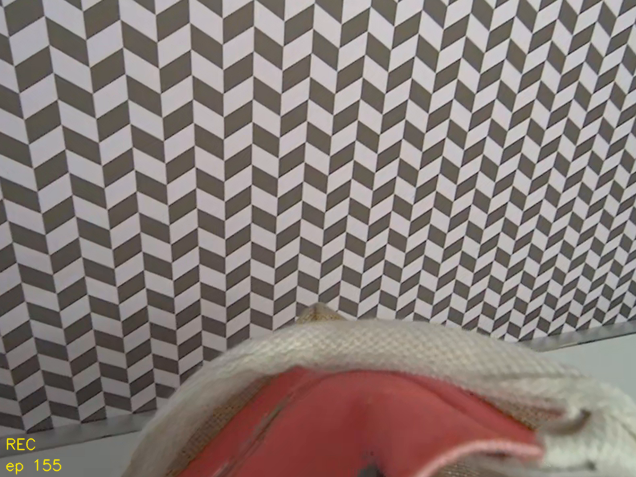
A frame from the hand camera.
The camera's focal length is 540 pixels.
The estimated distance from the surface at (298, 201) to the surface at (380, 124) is 4.2 inches.
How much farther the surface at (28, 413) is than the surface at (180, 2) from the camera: 7.1 inches.
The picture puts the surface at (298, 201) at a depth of 20.7 inches.
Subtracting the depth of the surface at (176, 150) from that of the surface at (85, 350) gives 3.5 inches.
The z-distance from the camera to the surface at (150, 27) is 16.0 inches.
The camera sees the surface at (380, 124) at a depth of 19.8 inches.
